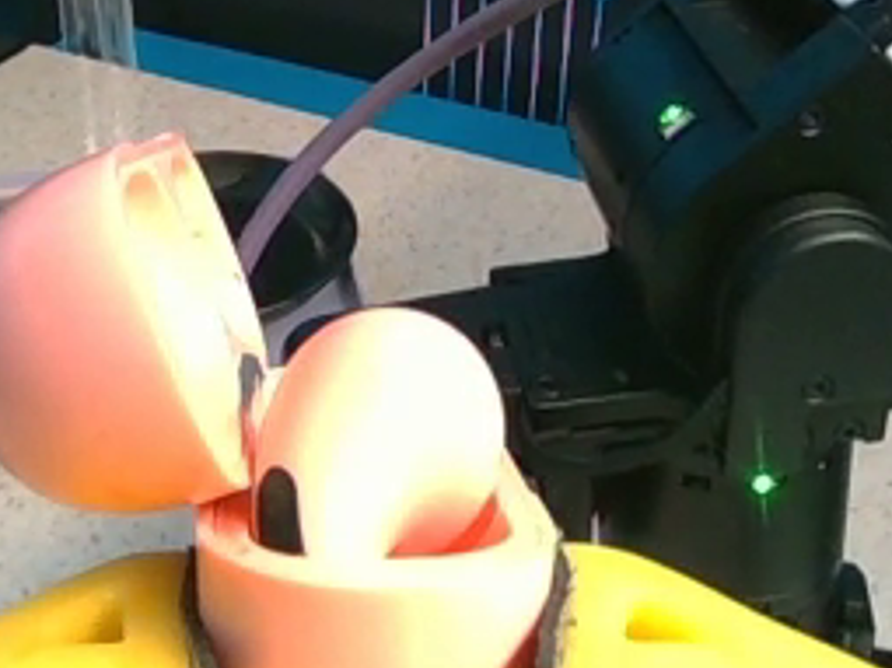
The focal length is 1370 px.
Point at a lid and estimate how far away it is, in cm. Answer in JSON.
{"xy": [103, 330], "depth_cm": 7.3}
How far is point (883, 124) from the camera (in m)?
0.24
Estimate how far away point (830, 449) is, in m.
0.28
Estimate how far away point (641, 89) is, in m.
0.28
